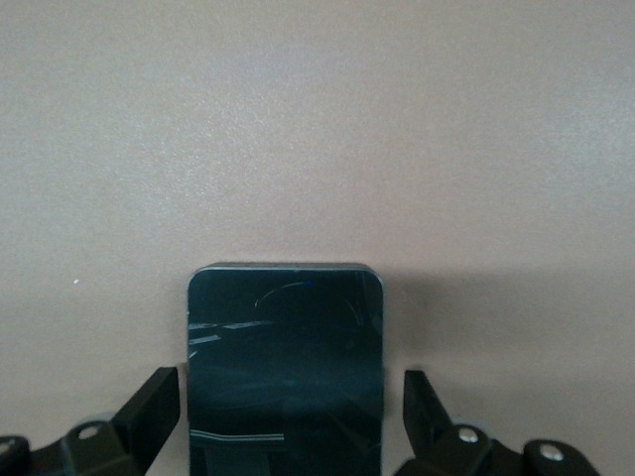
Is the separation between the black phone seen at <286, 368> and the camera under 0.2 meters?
yes
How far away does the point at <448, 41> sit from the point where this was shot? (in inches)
About 6.0 inches from the camera.
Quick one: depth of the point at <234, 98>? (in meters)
Around 0.153 meters.
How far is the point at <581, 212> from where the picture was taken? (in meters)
About 0.154 meters.
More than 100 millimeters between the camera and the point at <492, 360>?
yes
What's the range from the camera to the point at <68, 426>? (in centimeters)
Its depth is about 15.6 centimeters.
